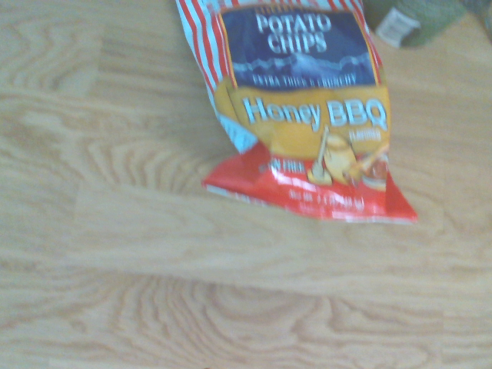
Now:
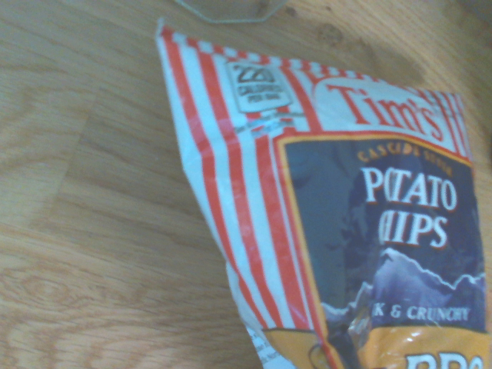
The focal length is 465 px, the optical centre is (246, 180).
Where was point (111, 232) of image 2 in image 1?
[126, 95]
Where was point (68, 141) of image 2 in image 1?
[96, 55]
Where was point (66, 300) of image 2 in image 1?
[111, 129]
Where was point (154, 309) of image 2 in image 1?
[156, 131]
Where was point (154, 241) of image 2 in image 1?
[149, 97]
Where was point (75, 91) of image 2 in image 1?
[94, 31]
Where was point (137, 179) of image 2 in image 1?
[133, 68]
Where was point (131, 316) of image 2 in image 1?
[145, 135]
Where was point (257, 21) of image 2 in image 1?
out of view
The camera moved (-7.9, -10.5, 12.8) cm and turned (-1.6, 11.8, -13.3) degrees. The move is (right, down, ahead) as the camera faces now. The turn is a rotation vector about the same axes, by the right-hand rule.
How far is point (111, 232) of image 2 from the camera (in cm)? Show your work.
Same point in image 1: (126, 95)
Lens distortion: small
Without the rotation = (126, 95) rotated by (1.6, -11.8, 13.3) degrees = (43, 36)
Parallax in y = 36 - 232 = -196 px
Pixels from centre = 36 - 180 = -144 px
Depth = (focal length · move down - pixels from centre · move ahead) / parallax = (465 · (-10.5) - (-144) · 12.8) / (-196) = (-4882.5 - (-1843.2)) / (-196) = -3039.3 / (-196) = 15.5 cm
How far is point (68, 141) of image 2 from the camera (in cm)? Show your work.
Same point in image 1: (96, 55)
Lens distortion: small
Without the rotation = (96, 55) rotated by (1.6, -11.8, 13.3) degrees = (19, -17)
Parallax in y = -17 - 141 = -158 px
Pixels from centre = -17 - 180 = -197 px
Depth = (focal length · move down - pixels from centre · move ahead) / parallax = (465 · (-10.5) - (-197) · 12.8) / (-158) = (-4882.5 - (-2521.6)) / (-158) = -2360.9 / (-158) = 14.9 cm
